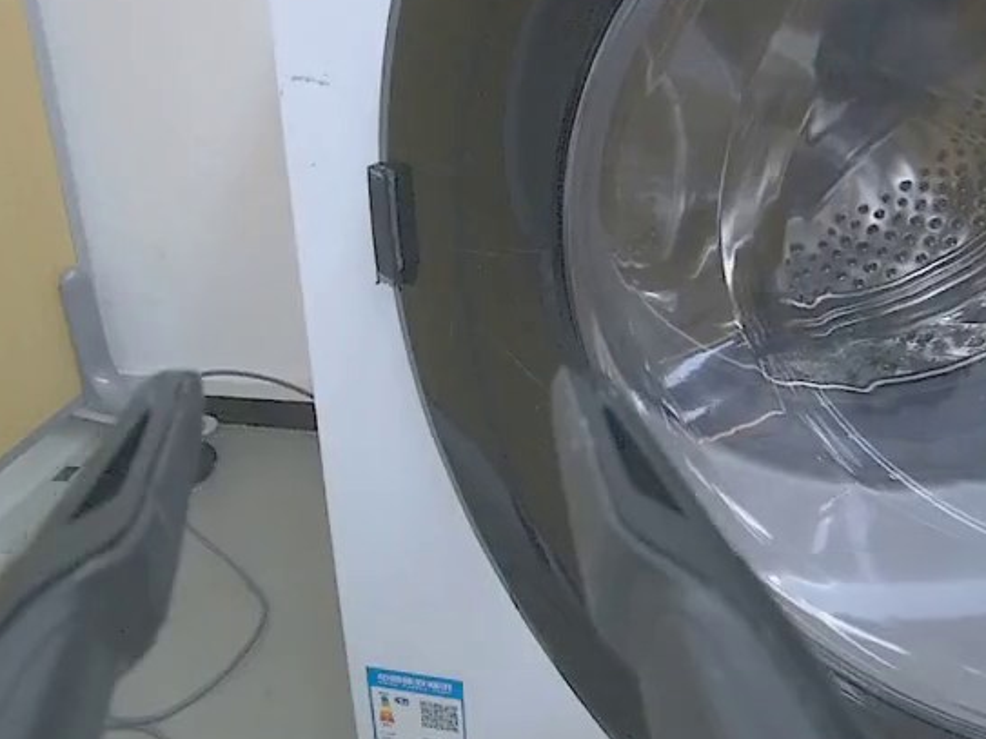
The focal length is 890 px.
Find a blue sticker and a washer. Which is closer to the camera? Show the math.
Blue sticker: pixel (409, 698), depth ≈ 62.4 cm
Washer: pixel (934, 68), depth ≈ 41.5 cm
Compare the depths: 41.5 < 62.4
Closer: washer
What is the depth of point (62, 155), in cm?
112.8
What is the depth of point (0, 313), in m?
1.049
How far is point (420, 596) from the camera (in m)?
0.580
